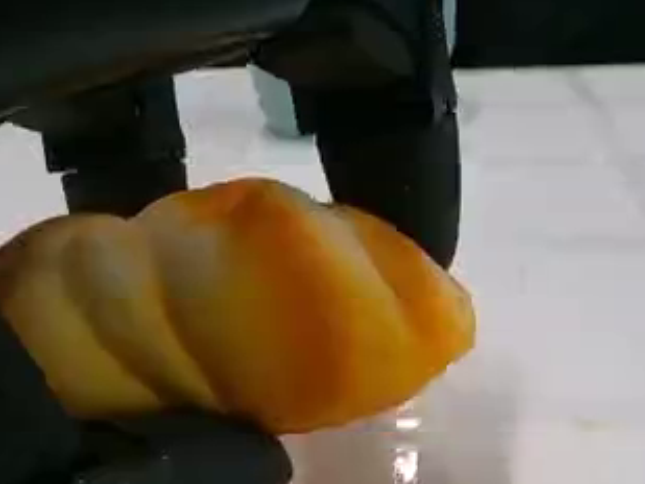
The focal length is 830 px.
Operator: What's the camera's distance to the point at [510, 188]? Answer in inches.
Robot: 13.2 inches
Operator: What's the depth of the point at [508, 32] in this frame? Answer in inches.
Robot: 29.2 inches
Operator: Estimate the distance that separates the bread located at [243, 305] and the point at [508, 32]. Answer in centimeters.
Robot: 68.6 centimeters
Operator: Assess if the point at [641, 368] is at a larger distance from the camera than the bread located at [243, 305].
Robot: yes
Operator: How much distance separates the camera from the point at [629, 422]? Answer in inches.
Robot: 7.7 inches
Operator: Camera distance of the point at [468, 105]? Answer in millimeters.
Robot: 452 millimeters
